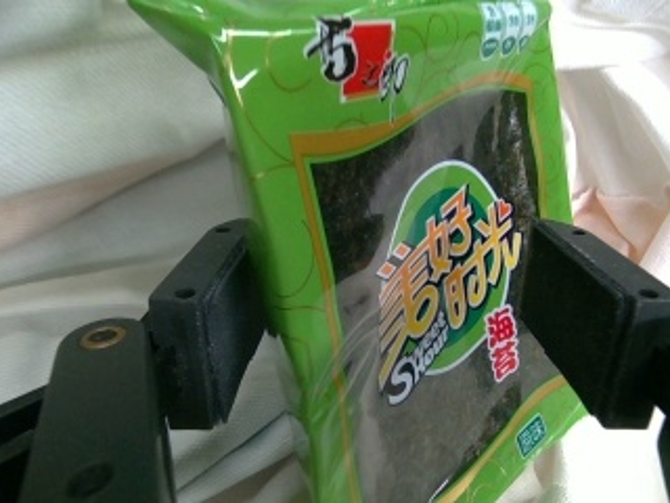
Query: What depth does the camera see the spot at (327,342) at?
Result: approximately 0.082 metres
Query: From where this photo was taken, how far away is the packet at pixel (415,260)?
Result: approximately 0.098 metres
